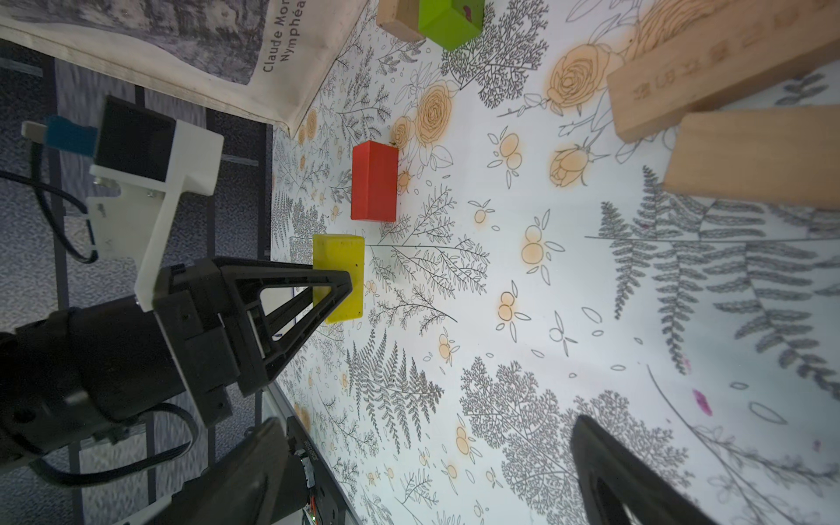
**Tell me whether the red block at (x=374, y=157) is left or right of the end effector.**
Left.

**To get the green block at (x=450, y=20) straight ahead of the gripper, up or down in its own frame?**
Up.

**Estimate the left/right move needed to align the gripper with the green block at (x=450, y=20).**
Right by 1.4 cm.

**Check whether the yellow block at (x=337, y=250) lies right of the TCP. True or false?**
False.

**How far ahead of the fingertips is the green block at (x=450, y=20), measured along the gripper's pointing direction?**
16.1 cm.

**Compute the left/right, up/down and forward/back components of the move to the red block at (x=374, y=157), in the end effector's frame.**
Left by 4.3 cm / up by 5.3 cm / forward by 18.9 cm.

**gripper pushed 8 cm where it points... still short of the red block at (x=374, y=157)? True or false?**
True.

